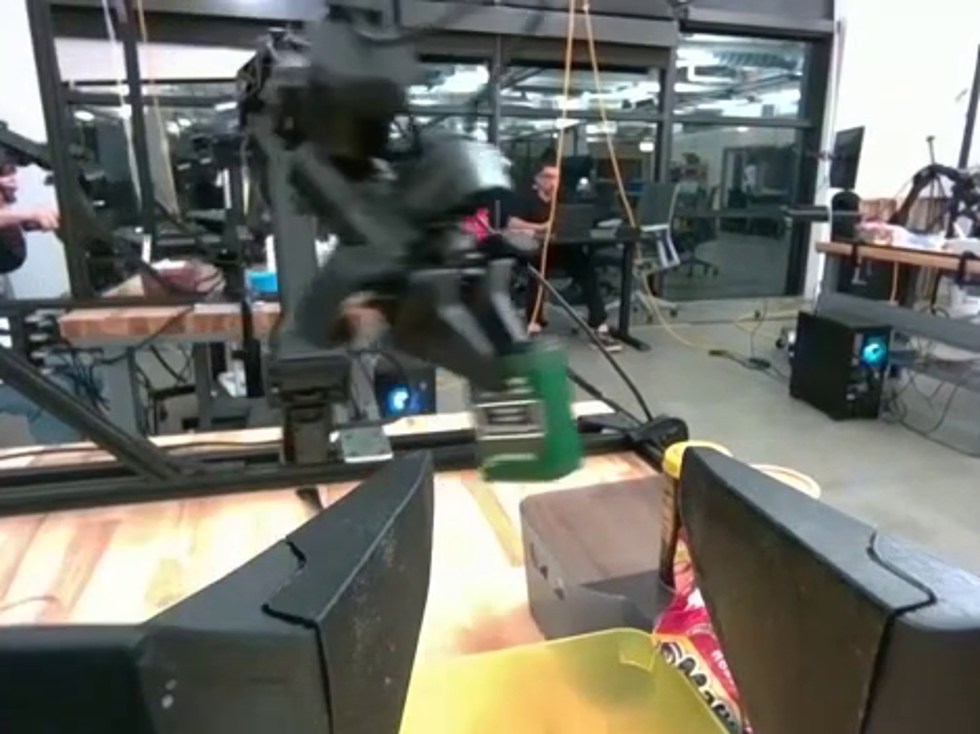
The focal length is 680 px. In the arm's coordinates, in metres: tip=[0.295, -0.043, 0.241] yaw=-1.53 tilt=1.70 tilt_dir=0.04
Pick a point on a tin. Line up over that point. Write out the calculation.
Tin: pixel (524, 428)
Going straight down, the gripper lands: below the image
Gap right in the image ≈ -0.004 m
Gap up in the image ≈ 0.266 m
Image right, in the arm's axes = (cos(yaw), sin(yaw)) = (cos(-1.53), sin(-1.53)) = (0.041, -0.999)
Image up, in the arm's axes = (-sin(yaw), cos(yaw)) = (0.999, 0.041)
Move = gap right · image right + gap up · image up = -0.004 · (0.041, -0.999) + 0.266 · (0.999, 0.041) = (0.266, 0.015) m
Target = tip + move = (0.295, -0.043) + (0.266, 0.015) = (0.561, -0.028) m
Distance to move = √(0.266² + 0.015²) = 0.266 m
Lined up to begin with (within 0.02 m)? 0.266 ≥ 0.02, so no
